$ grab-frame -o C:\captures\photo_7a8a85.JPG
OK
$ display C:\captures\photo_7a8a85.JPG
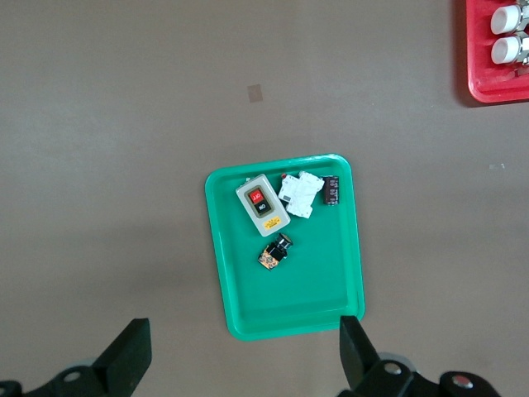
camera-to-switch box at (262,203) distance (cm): 55.3
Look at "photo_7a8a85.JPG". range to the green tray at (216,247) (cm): 58.9
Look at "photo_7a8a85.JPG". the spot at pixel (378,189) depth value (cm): 60.3
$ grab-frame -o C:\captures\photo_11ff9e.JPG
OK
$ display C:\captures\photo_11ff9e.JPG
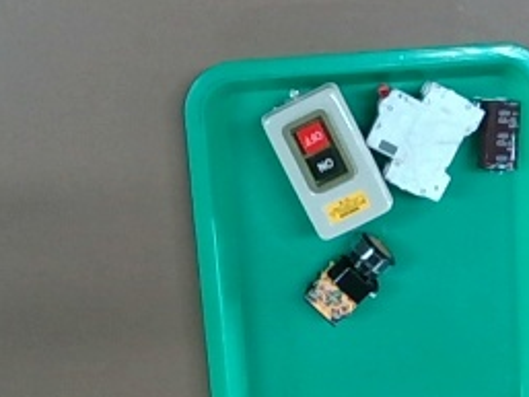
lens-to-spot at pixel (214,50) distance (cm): 58.8
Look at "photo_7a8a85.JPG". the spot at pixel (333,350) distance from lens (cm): 64.8
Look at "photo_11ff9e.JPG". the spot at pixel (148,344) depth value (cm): 63.7
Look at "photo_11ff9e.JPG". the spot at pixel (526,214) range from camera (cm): 59.0
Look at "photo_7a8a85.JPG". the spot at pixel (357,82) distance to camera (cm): 57.5
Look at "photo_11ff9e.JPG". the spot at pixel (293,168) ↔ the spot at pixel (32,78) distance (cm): 20.9
